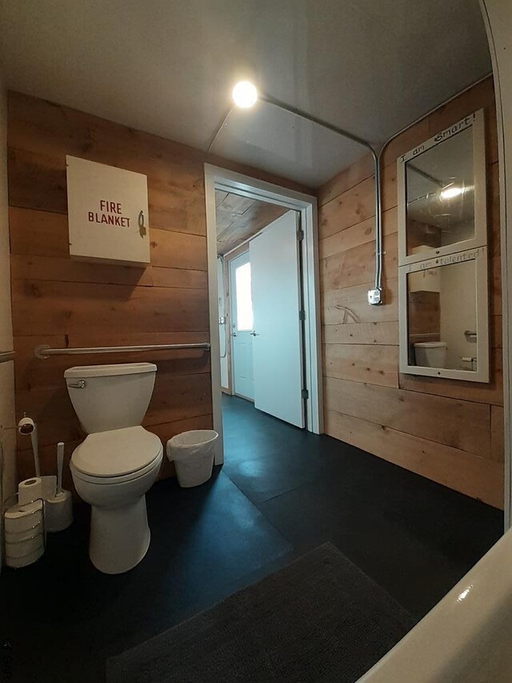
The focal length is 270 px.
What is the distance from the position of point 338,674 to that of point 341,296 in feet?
6.69

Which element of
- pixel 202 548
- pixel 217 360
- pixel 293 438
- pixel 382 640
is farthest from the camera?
pixel 293 438

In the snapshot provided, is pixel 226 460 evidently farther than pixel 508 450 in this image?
Yes

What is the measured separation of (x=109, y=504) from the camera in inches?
41.5

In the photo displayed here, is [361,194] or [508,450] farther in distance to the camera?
[361,194]

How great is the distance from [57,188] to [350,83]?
168 cm

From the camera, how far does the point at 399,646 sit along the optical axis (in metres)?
0.35

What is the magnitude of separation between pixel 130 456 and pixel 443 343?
1781mm

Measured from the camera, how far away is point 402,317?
1.79 m

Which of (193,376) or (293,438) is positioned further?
(293,438)

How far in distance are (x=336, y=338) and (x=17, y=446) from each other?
86.9 inches

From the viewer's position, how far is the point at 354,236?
2.09 meters

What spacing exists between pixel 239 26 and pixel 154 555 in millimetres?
2286

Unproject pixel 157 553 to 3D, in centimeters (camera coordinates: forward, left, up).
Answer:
(117, 43, -93)

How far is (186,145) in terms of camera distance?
185 centimetres

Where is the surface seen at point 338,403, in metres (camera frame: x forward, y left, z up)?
(2.29, -0.71, -0.53)

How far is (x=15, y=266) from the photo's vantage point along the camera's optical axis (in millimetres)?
1402

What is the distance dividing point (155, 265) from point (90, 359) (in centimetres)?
71

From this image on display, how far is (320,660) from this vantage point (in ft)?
2.54

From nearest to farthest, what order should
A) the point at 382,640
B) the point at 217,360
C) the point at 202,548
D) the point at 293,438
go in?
the point at 382,640 → the point at 202,548 → the point at 217,360 → the point at 293,438

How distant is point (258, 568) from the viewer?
1.08 metres

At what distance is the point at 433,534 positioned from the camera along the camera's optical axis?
1236 millimetres

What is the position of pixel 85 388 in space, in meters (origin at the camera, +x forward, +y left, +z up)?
(1.36, 0.86, -0.24)
